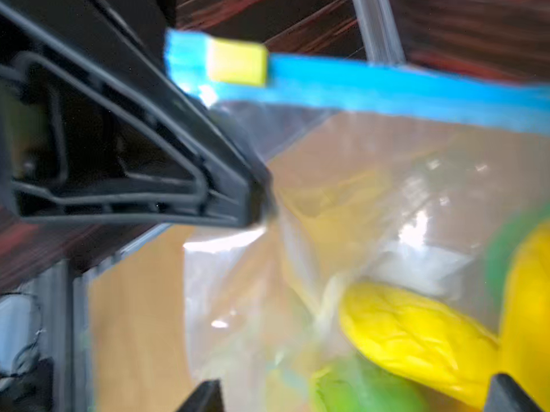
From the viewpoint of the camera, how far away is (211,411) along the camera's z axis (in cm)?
9.5

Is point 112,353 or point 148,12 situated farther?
point 112,353

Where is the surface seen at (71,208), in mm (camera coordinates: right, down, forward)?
(-60, 0, 130)

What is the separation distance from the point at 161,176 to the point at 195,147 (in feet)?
0.077

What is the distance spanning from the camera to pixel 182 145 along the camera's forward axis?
10.4 centimetres

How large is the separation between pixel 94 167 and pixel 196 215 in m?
0.039

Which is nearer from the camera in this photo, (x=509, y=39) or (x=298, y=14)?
(x=509, y=39)

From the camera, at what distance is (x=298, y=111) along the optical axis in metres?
0.100

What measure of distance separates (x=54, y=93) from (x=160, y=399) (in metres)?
0.443

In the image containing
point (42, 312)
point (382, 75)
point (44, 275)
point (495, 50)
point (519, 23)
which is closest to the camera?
point (382, 75)

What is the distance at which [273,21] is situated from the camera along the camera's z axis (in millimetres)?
712

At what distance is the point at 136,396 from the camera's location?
0.506 m

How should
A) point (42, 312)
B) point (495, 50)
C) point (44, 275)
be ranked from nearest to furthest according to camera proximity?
point (495, 50), point (42, 312), point (44, 275)

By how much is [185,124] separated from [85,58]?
2.7 centimetres

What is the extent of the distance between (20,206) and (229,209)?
6.8 cm

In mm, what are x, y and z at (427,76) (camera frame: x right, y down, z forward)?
(40, -32, 92)

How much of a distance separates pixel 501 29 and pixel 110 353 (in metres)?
0.703

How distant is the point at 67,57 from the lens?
108 mm

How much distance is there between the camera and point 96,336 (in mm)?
613

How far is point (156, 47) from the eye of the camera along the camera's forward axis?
0.348ft

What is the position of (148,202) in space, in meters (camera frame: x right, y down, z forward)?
(-0.035, -0.001, 0.120)

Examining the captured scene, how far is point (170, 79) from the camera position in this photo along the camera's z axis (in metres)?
0.103
